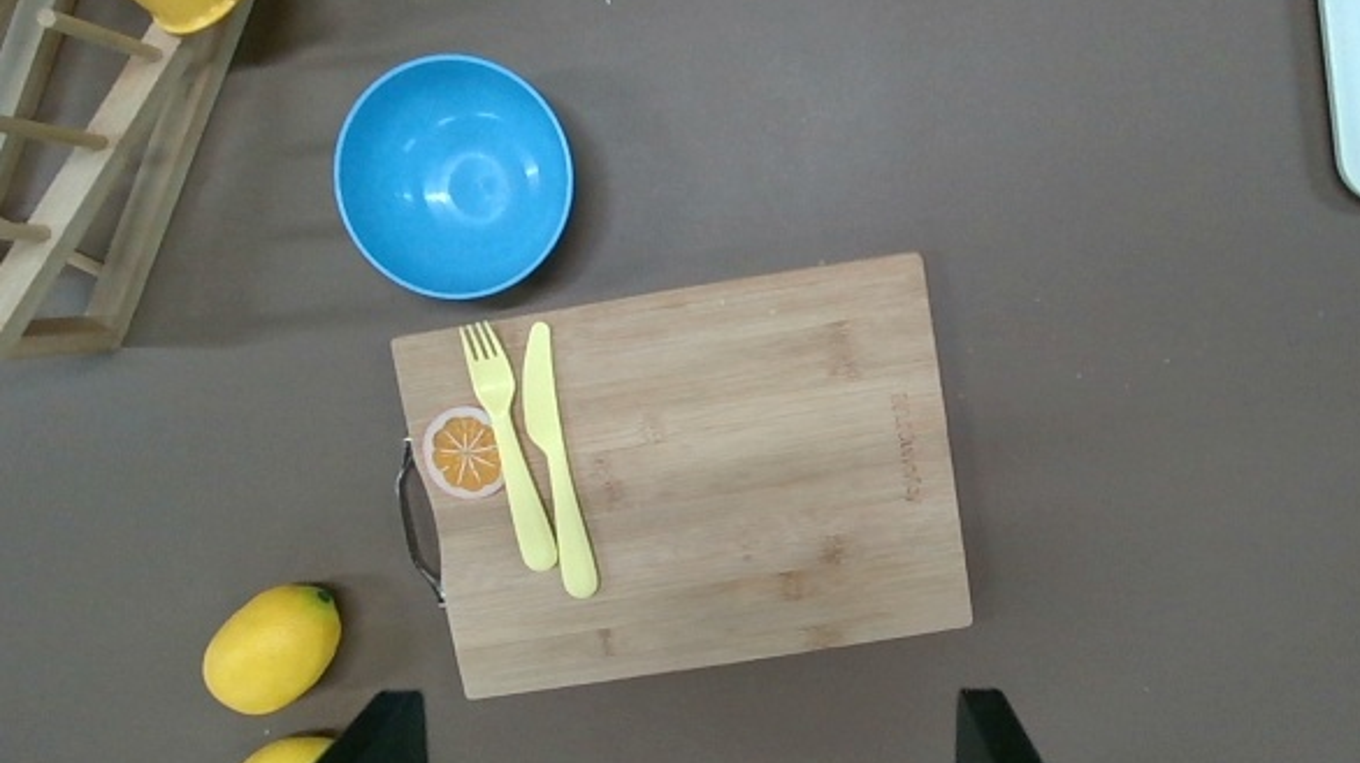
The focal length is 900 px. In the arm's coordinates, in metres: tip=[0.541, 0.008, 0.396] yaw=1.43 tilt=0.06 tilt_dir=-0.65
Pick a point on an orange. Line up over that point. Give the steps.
Orange: pixel (460, 458)
Going straight down, the gripper lands at: (752, 382)
Error right in the picture ≈ -0.180 m
Error up in the picture ≈ -0.044 m
Picture right, in the arm's axes = (cos(yaw), sin(yaw)) = (cos(1.43), sin(1.43)) = (0.140, 0.990)
Picture up, in the arm's axes = (-sin(yaw), cos(yaw)) = (-0.990, 0.140)
Move = error right × picture right + error up × picture up = -0.180 × (0.140, 0.990) + (-0.044) × (-0.990, 0.140) = (0.018, -0.184) m
New position = tip + move = (0.541, 0.008) + (0.018, -0.184) = (0.559, -0.176) m
Distance to move = √(0.018² + (-0.184)²) = 0.185 m
Lined up before moving (within 0.02 m)? 0.185 ≥ 0.02, so no
